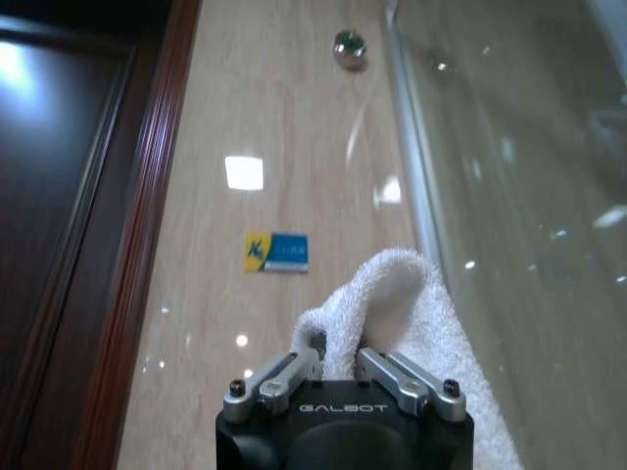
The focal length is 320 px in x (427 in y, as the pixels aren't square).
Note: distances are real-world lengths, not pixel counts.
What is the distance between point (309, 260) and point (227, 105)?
13.29 inches

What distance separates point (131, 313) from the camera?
0.51 meters

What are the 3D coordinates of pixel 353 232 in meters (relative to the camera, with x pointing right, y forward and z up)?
(0.072, 0.649, 0.015)

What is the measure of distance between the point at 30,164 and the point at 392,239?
80.2 centimetres

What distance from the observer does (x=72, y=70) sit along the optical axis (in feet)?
2.67

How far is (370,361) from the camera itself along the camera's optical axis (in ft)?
0.53

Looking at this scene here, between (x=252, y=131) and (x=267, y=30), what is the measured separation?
0.27 meters

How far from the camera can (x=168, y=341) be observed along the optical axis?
0.52 meters

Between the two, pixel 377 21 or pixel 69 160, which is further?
pixel 377 21

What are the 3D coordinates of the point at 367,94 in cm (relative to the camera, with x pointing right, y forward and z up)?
(12.7, 80.3, 28.0)

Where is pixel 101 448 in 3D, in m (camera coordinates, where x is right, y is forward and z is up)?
(-0.301, 0.439, -0.216)

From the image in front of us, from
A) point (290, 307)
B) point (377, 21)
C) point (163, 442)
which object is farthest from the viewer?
point (377, 21)

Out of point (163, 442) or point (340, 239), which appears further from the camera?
point (340, 239)

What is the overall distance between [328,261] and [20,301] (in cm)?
58.9

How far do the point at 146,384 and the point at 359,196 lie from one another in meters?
0.47

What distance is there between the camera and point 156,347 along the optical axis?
0.51 m

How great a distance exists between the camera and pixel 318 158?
2.305 ft

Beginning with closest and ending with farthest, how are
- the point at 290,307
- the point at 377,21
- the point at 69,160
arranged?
the point at 290,307 → the point at 69,160 → the point at 377,21

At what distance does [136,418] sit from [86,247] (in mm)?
332

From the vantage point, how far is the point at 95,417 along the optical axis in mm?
452

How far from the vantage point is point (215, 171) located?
647 mm

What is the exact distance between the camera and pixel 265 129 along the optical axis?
70.8 cm

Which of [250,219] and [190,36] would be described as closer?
[250,219]
